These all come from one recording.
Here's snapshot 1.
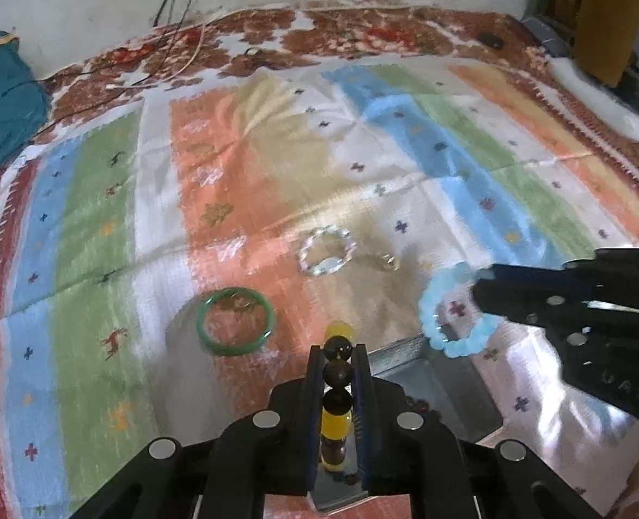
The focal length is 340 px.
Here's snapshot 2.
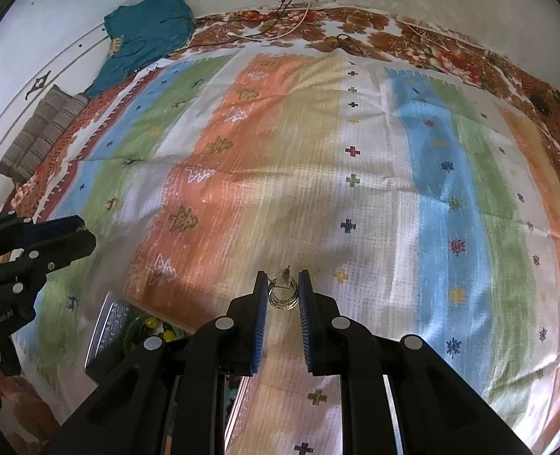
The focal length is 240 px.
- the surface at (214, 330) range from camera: 2.9 inches
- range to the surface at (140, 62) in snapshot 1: 25.9 inches
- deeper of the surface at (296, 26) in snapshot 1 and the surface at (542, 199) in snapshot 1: The surface at (296, 26) in snapshot 1
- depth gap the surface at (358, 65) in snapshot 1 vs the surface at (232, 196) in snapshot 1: 10.4 inches
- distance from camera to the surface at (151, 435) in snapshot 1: 9.0 inches
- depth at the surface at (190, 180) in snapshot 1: 16.4 inches
